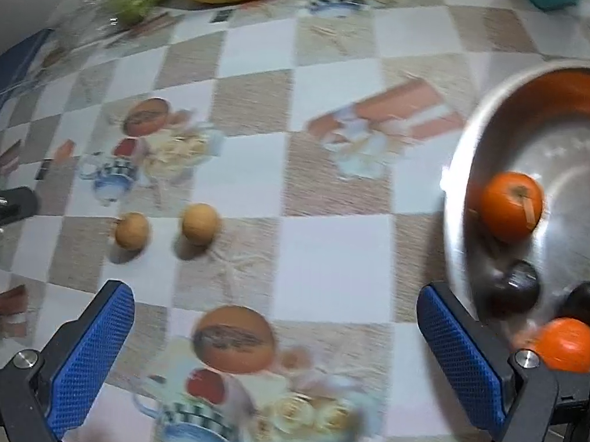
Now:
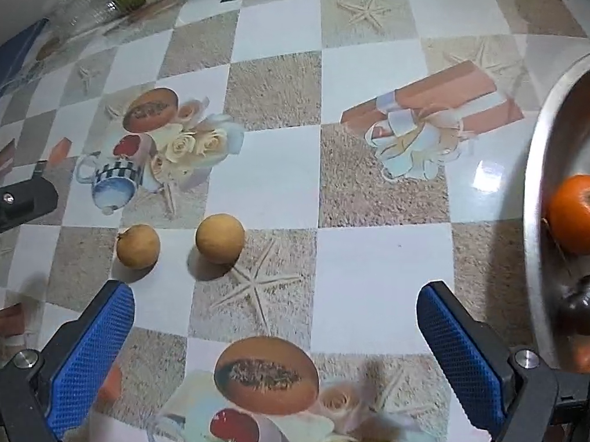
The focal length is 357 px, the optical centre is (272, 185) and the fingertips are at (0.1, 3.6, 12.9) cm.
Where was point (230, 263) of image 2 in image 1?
[207, 245]
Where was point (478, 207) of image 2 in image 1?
[418, 201]
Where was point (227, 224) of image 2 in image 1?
[205, 212]
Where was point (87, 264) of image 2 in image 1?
[87, 249]
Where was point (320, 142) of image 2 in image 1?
[286, 147]
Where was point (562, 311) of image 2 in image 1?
[494, 291]
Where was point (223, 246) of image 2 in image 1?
[202, 229]
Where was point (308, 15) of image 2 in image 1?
[284, 37]
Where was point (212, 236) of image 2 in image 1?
[193, 221]
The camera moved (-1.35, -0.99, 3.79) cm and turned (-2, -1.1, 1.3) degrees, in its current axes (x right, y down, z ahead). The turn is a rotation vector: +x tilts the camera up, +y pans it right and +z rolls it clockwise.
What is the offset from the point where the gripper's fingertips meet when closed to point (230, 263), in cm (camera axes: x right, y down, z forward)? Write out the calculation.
Same point in image 1: (207, 245)
Lens distortion: small
Corrected for the turn = (207, 245) rotated by (2, 1.1, -1.3) degrees = (216, 233)
Disparity in y = 233 − 263 = -30 px
Pixels from centre = 233 − 185 = 48 px
Depth = (focal length × move down − pixels from centre × move ahead) ÷ disparity = (357 × (-0.99) − 48 × 3.79) ÷ (-30) = (-353.43 − 181.92) ÷ (-30) = -535.35 ÷ (-30) = 17.8 cm
Right of the camera = (x − centre x) × depth ÷ focal length = (230 − 272) × 17.8 ÷ 357 = -2.1 cm
Down from the camera = (y − centre y) × depth ÷ focal length = (263 − 185) × 17.8 ÷ 357 = 3.9 cm
Offset = (right, down, depth) − fingertips = (-2.1, 3.9, 17.8) − (0.1, 3.6, 12.9) = (-2.2, 0.3, 4.9) cm
Between the fingers? no
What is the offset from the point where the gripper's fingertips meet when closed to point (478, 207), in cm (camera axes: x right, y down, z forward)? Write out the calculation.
Same point in image 1: (418, 201)
Lens distortion: too large to triangulate
Estimated depth ≈ 15.4 cm
Right of the camera ≈ 10.1 cm
Down from the camera ≈ 1.1 cm
Offset = (right, down, depth) − fingertips = (10.1, 1.1, 15.4) − (0.1, 3.6, 12.9) = (10.0, -2.5, 2.5) cm
Between the fingers? no
